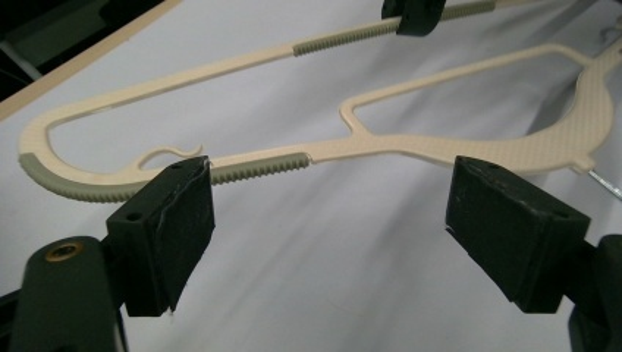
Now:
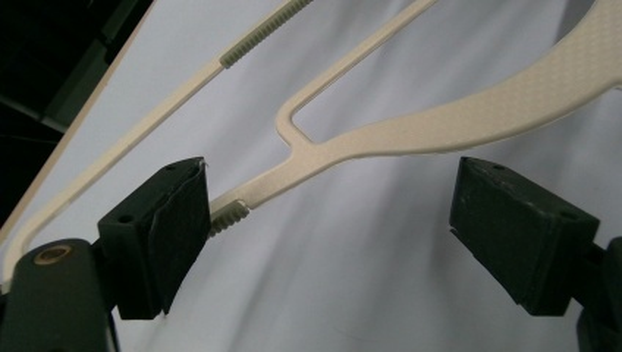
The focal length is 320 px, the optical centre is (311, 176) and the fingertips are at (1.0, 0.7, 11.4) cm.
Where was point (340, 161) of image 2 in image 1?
[391, 152]
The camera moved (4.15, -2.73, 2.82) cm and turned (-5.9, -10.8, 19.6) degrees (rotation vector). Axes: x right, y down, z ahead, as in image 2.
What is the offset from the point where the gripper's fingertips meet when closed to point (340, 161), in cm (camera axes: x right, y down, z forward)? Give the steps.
Match in image 1: (391, 152)
Lens distortion: small
Without the rotation = (391, 152) rotated by (5.9, 10.8, -19.6) degrees = (440, 78)
Parallax in x = 440 - 340 = 100 px
Pixels from centre = 440 - 311 = 129 px
Depth = (focal length * move right - pixels from centre * move ahead) / parallax = (320 * 4.15 - 129 * 2.82) / 100 = (1328 - 363.78) / 100 = 964.22 / 100 = 9.6 cm
Right of the camera = (x - centre x) * depth / focal length = (340 - 311) * 9.6 / 320 = 0.9 cm
Down from the camera = (y - centre y) * depth / focal length = (161 - 176) * 9.6 / 320 = -0.5 cm
From the fingertips = (right, down, depth) - fingertips = (0.9, -0.5, 9.6) - (1.0, 0.7, 11.4) = (-0.1, -1.2, -1.8) cm
Between the fingers? maybe
